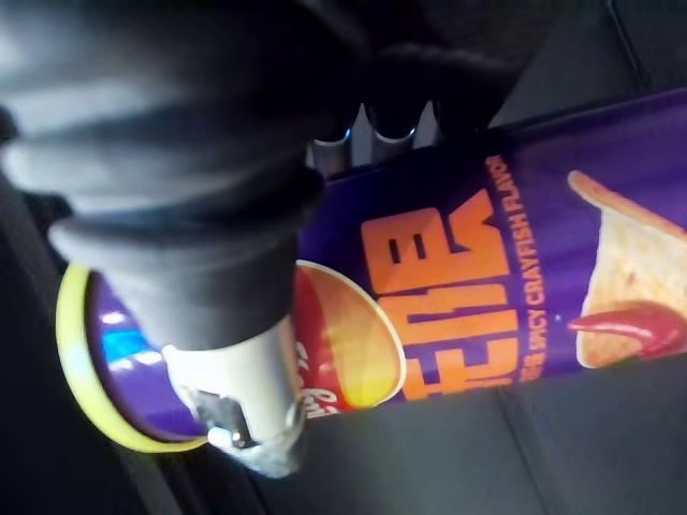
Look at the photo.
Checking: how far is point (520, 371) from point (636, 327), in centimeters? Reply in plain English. Going straight from point (520, 371) to point (636, 327) covers 3.1 cm.
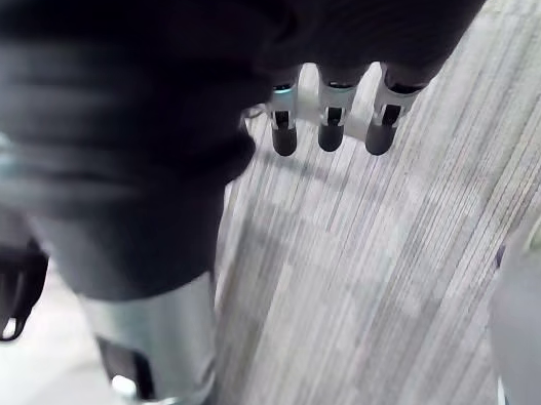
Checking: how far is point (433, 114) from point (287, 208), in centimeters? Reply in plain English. Going straight from point (433, 114) to point (287, 208) covers 36.2 cm.
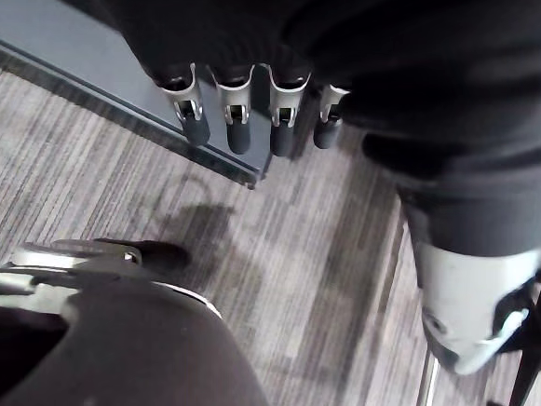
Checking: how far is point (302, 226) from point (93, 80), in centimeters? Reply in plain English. Going straight from point (302, 226) to point (93, 80) covers 48.8 cm.
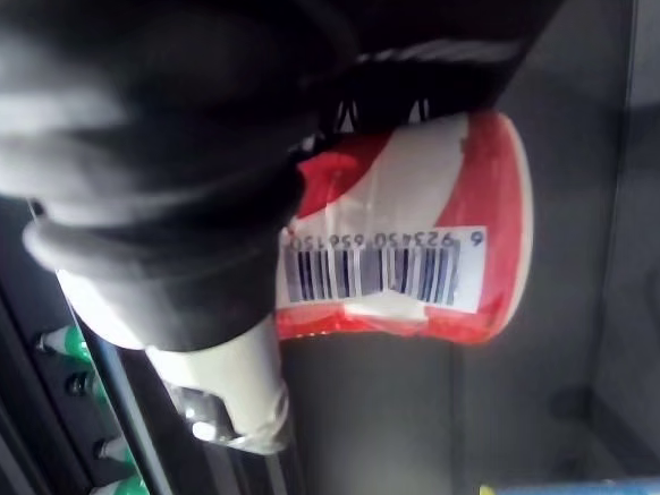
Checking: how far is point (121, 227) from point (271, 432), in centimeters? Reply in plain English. Going straight from point (121, 227) to point (271, 432) covers 6.7 cm.
